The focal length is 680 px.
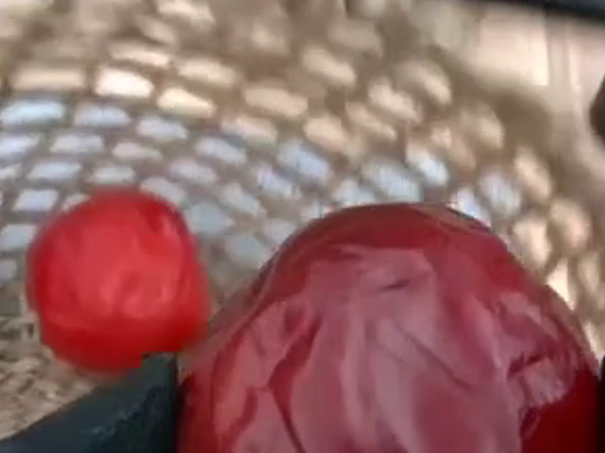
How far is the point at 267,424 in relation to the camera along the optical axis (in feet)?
0.275

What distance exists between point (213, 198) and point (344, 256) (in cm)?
23.0

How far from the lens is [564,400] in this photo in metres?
0.091

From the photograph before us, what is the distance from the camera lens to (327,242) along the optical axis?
98 mm

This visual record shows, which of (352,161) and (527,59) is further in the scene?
(527,59)

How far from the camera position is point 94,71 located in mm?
261

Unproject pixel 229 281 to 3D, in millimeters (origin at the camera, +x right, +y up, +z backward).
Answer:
(-35, -27, -329)

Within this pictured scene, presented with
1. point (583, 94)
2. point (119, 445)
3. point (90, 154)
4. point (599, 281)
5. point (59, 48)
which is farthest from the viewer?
point (583, 94)

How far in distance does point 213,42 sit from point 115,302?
0.104m

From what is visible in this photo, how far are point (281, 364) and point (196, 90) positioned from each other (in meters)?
0.201

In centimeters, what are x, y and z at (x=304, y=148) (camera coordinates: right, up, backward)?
(0.1, 3.2, -28.3)

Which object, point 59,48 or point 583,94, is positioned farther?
point 583,94

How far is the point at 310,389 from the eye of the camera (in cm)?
8.4

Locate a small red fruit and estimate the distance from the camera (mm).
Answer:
(115, 277), 264 mm

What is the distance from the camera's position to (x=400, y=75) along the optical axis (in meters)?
0.216

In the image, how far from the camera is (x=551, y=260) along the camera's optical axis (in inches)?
8.73

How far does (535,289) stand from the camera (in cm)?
9.9
